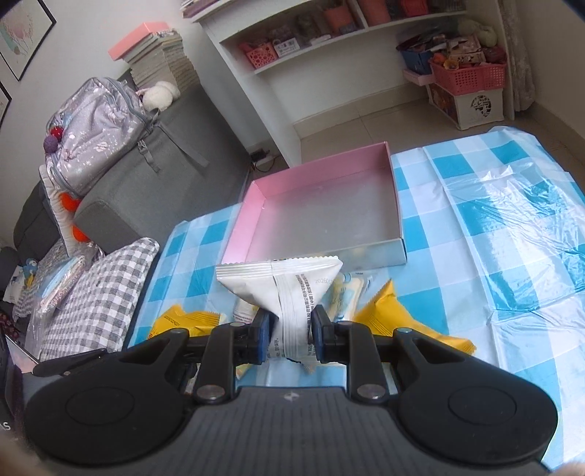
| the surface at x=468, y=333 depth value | 216 mm |
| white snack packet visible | Y |
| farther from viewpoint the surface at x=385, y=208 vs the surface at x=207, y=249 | The surface at x=207, y=249 |
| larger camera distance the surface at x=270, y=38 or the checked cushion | The surface at x=270, y=38 |
